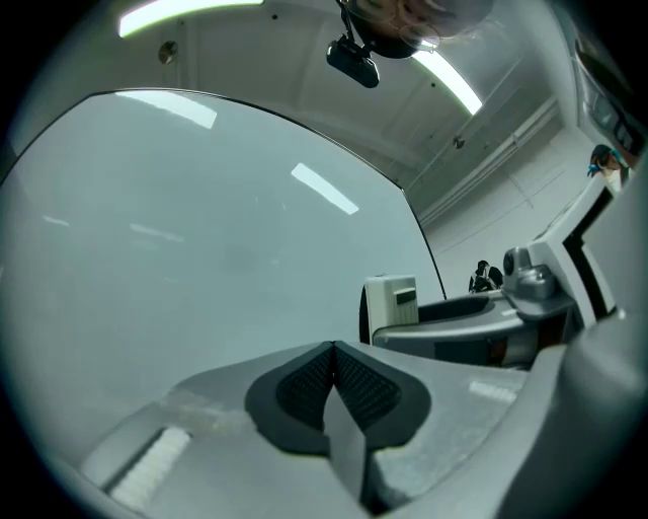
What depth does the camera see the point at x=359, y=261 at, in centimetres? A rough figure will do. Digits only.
25
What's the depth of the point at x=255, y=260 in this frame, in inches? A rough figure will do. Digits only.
6
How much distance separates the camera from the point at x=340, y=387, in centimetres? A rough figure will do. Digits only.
9
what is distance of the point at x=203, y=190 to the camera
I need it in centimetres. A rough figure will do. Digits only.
15
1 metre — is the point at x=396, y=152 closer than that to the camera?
nope
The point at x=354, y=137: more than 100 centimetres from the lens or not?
yep
